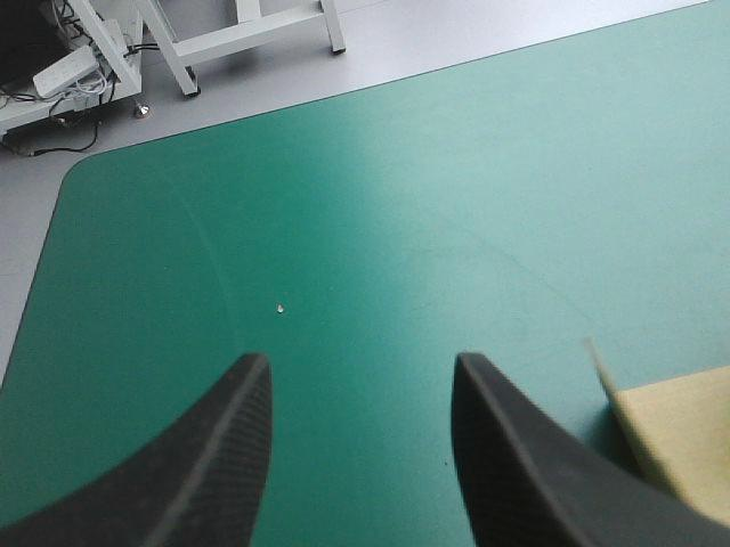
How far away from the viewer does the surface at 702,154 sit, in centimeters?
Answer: 44.6
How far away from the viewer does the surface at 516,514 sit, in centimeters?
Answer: 7.9
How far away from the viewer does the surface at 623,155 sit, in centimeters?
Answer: 46.2
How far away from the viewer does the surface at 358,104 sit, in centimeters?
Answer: 57.6
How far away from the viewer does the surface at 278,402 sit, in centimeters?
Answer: 38.7
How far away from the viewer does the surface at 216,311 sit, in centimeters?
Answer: 44.8
